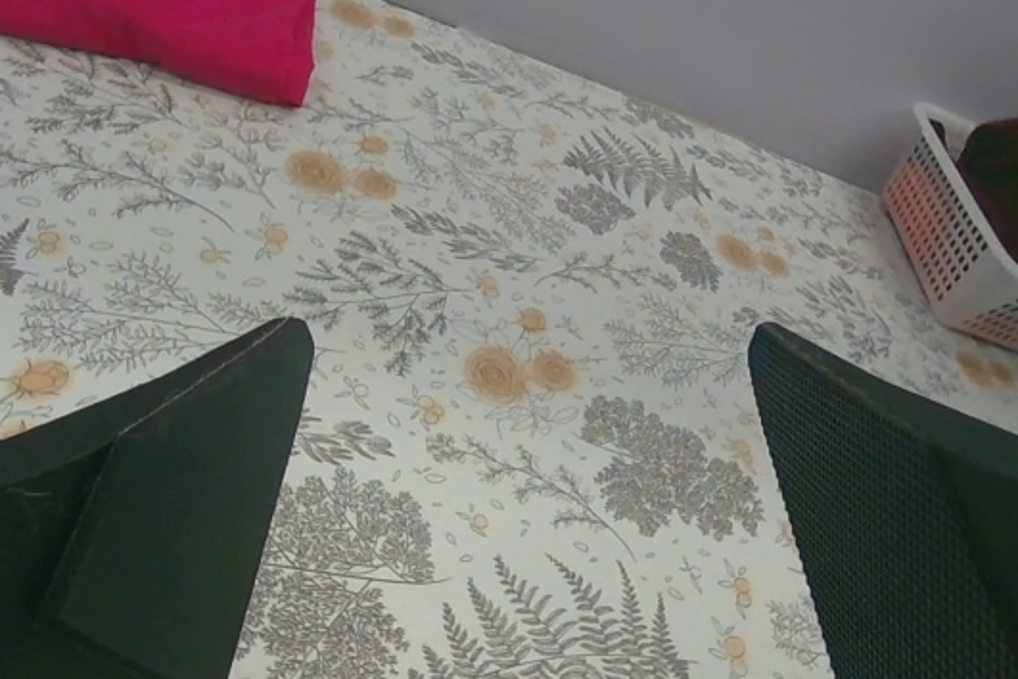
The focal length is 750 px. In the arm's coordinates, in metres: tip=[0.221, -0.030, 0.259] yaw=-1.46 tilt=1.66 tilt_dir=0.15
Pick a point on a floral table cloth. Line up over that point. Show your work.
Floral table cloth: pixel (532, 263)
Spot straight below the gripper: (270, 676)
Offset right in the image ~ 0.113 m
Offset up in the image ~ 0.276 m
Image right, in the arm's axes = (cos(yaw), sin(yaw)) = (cos(-1.46), sin(-1.46)) = (0.111, -0.994)
Image up, in the arm's axes = (-sin(yaw), cos(yaw)) = (0.994, 0.111)
Move = offset right * image right + offset up * image up = 0.113 * (0.111, -0.994) + 0.276 * (0.994, 0.111) = (0.287, -0.082) m
Goal = tip + move = (0.221, -0.030) + (0.287, -0.082) = (0.508, -0.112) m
Length of the move = sqrt(0.287**2 + (-0.082)**2) = 0.298 m
Lined up before moving (within 0.02 m)? 0.298 >= 0.02, so no
